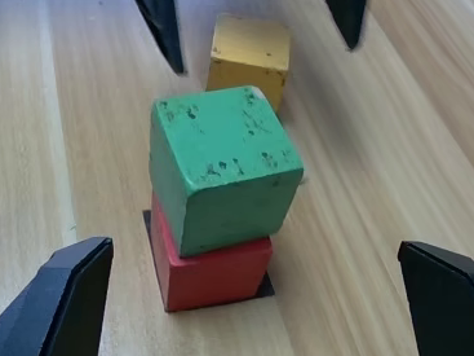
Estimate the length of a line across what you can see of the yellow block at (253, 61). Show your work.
Physical size ≈ 3.8 cm
Edges: (212, 53), (287, 68)
Apparent size = √((287 − 212)² + (68 − 53)²) = 76 px
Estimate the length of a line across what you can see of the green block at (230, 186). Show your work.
Physical size ≈ 5.5 cm
Edges: (206, 92), (244, 241)
Apparent size = √((244 − 206)² + (241 − 92)²) = 154 px
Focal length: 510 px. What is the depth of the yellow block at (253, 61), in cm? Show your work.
Distance from the camera = focal length × physical size / apparent size = 510 × 3.8 / 76 = 25.5 cm
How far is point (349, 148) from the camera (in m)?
0.284
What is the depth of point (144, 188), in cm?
25.1
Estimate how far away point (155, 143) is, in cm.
18.1
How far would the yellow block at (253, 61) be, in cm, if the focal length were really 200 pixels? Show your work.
Distance from the camera = focal length × physical size / apparent size = 200 × 3.8 / 76 = 10.0 cm
